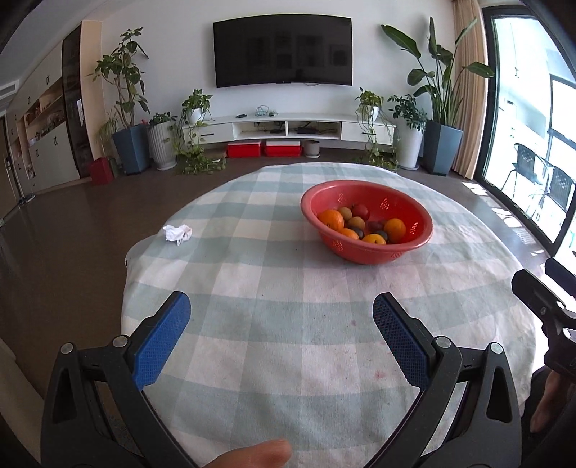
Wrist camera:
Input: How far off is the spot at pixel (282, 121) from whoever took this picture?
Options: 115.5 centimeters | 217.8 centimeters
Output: 217.8 centimeters
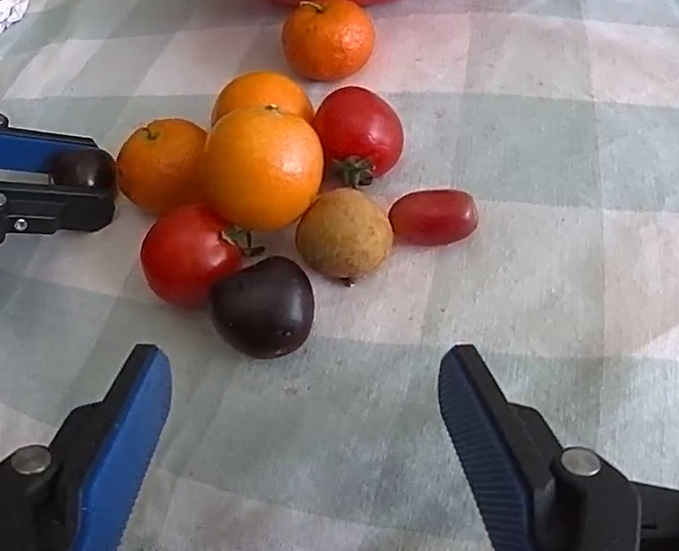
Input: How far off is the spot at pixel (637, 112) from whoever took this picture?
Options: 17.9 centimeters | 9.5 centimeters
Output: 17.9 centimeters
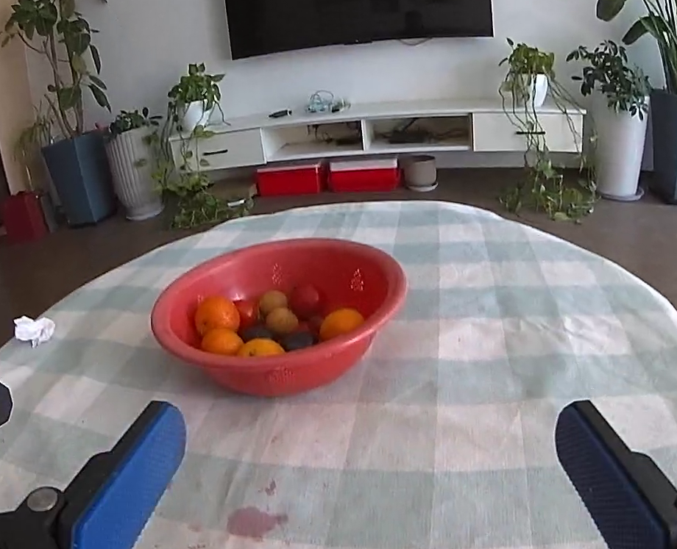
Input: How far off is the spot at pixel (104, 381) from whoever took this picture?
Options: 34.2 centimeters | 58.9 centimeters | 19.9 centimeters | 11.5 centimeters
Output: 34.2 centimeters
